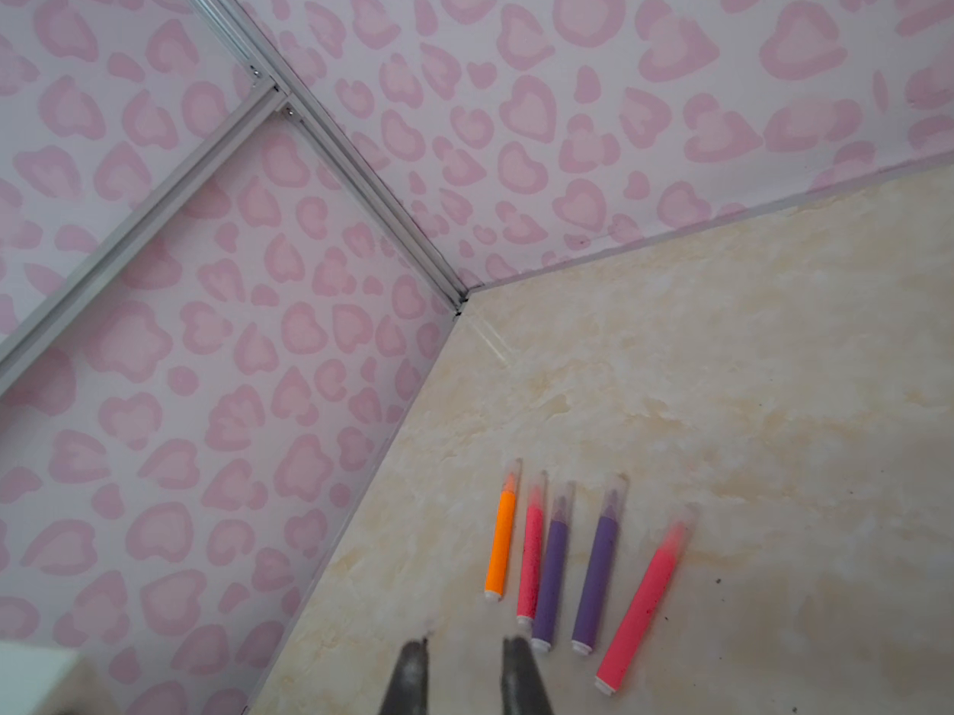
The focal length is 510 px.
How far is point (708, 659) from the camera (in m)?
0.32
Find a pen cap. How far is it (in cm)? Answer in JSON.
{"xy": [562, 506], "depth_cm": 45.8}
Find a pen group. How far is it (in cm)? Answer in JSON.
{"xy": [542, 573], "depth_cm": 42.5}
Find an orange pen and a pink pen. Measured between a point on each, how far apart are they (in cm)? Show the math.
Orange pen: pixel (496, 579), depth ≈ 45.2 cm
Pink pen: pixel (669, 554), depth ≈ 36.8 cm
Offset in the image plane ≈ 12.8 cm
Depth offset = 45.2 - 36.8 = 8.4 cm
Total distance = sqrt(offset in the image plane^2 + depth offset^2) = sqrt(12.8^2 + 8.4^2) = 15.3 cm
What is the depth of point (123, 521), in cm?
58.7
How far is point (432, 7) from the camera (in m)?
0.56
